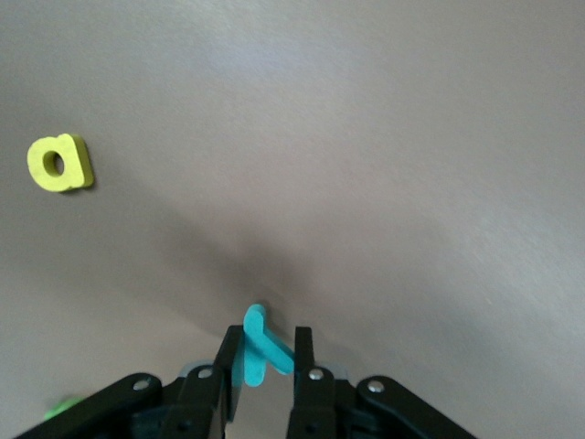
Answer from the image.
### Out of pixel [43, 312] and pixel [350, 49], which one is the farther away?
I think pixel [43, 312].

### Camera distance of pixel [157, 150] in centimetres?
16 cm from the camera.

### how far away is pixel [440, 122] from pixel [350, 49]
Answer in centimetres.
Approximately 5 cm.

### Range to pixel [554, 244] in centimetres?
Estimated at 16 cm.

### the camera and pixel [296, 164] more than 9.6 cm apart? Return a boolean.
true

